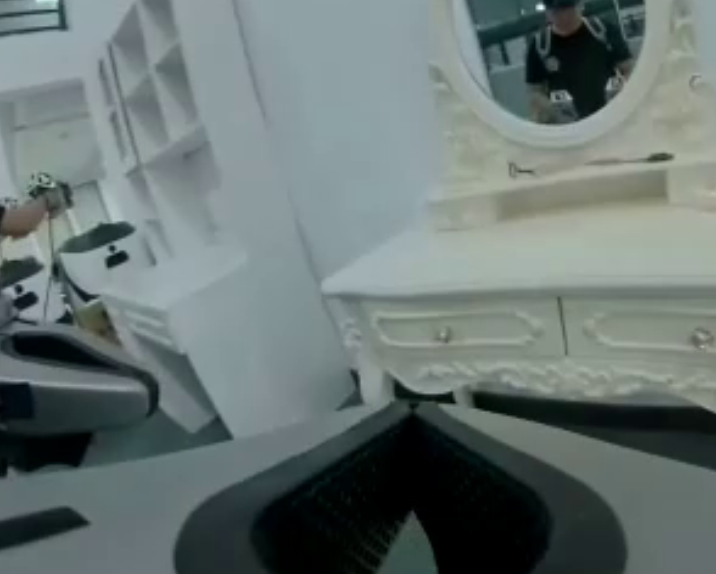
Operator: For this image, determine the depth of the table at (624,305).
Robot: 1.4 feet
Operator: Need the closer of the spot at (222,244) and the spot at (239,331) to the camera.
Robot: The spot at (239,331)
Operator: So how far is the spot at (325,402) from the spot at (239,331)?
Robot: 1.7 feet
Operator: Work out which of the spot at (264,302) and the spot at (649,263) is closer to the camera.
Robot: The spot at (649,263)
Operator: How far away does the spot at (213,307) sit from the point where this was shot?
Robot: 4.1 feet
Operator: What distance separates the spot at (325,402) from the camera?
Robot: 5.2 feet
Operator: Is the separation between the spot at (157,353) and the camera under 2 feet?
Robot: No
Operator: Please compute the straight-line distance between the table at (624,305) and the spot at (213,307).
Robot: 3.8 feet
